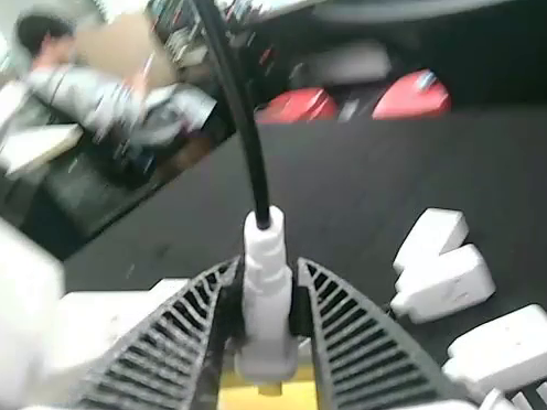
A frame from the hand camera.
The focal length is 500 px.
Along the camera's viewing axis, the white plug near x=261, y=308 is 4.8in out.
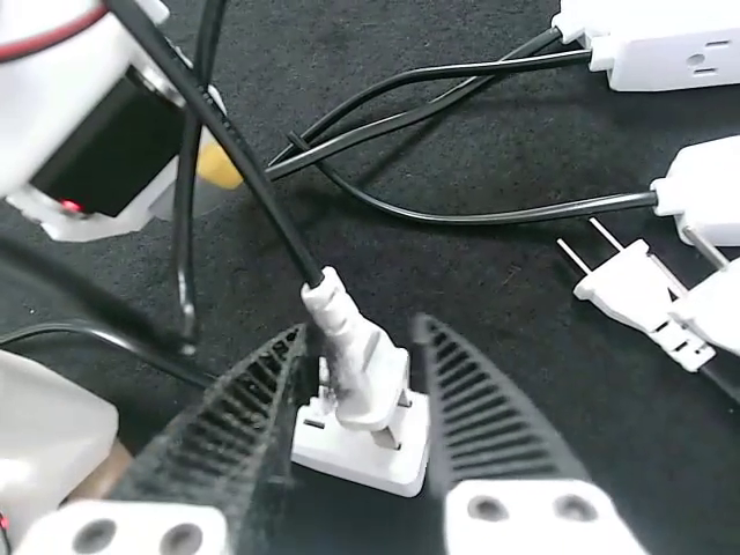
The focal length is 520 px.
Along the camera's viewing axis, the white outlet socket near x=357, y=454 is 5.8in out.
